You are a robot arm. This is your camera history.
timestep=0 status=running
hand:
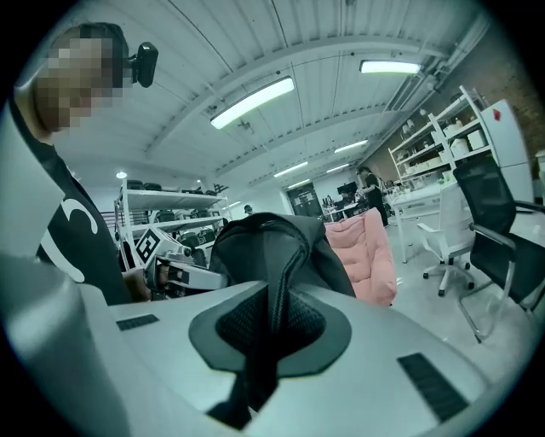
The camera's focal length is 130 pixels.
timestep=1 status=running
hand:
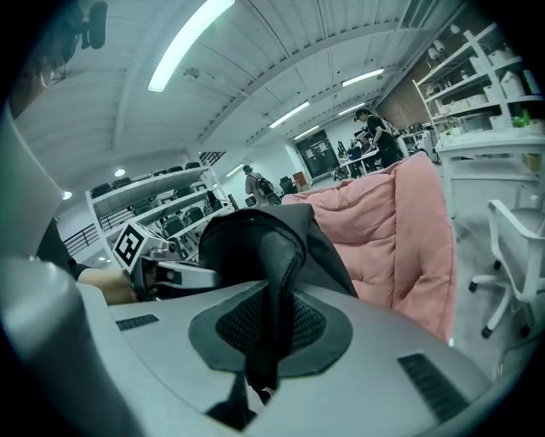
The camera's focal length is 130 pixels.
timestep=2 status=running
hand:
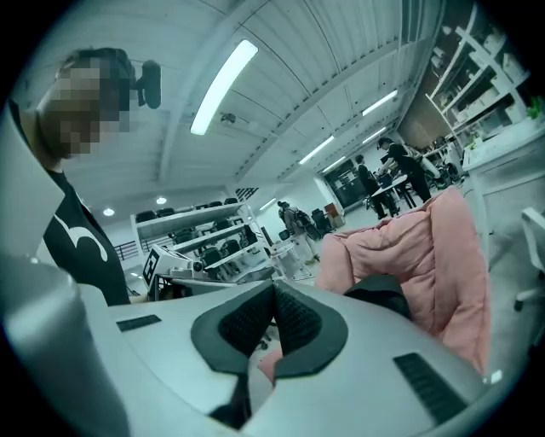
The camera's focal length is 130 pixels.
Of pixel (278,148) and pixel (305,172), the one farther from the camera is pixel (305,172).
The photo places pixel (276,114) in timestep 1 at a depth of 3.42 m.
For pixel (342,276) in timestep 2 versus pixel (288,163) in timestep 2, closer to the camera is pixel (342,276) in timestep 2.
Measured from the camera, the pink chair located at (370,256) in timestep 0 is 0.79 m away.
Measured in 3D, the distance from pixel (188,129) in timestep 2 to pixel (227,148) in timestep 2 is 0.94 m.
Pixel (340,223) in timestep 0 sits 1.09 m from the camera.
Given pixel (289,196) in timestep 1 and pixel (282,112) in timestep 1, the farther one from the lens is pixel (282,112) in timestep 1.
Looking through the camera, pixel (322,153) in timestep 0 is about 4.56 m away.
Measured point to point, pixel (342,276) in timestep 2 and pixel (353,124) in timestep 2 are 4.71 m apart.
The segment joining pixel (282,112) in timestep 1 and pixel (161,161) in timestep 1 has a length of 3.70 m.
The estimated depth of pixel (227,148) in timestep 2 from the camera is 2.39 m.
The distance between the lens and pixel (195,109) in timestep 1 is 1.76 m.
